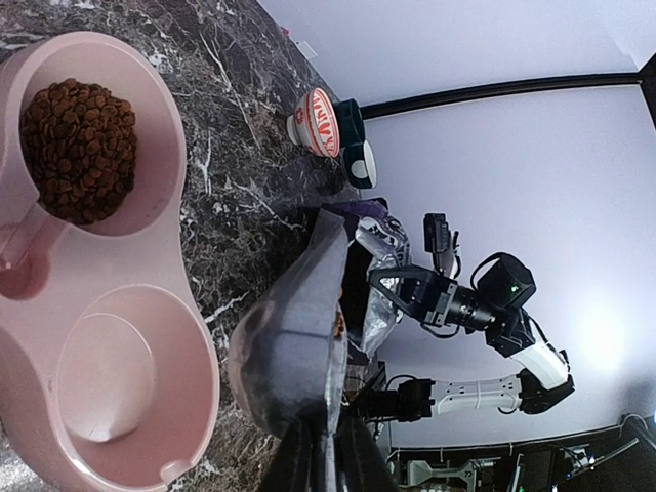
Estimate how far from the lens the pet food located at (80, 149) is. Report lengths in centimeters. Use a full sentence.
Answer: Measured from the camera, the pet food located at (80, 149) is 17.2 cm away.
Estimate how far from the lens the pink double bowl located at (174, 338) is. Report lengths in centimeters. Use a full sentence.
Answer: Measured from the camera, the pink double bowl located at (174, 338) is 22.9 cm away.
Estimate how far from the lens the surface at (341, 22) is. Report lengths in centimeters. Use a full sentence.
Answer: Measured from the camera, the surface at (341, 22) is 59.8 cm away.
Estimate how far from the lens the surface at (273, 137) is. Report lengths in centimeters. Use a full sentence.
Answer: Measured from the camera, the surface at (273, 137) is 48.3 cm away.
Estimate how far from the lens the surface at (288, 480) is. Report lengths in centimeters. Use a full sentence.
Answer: Measured from the camera, the surface at (288, 480) is 6.2 cm away.
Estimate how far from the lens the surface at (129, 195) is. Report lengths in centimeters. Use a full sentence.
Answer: Measured from the camera, the surface at (129, 195) is 22.1 cm away.
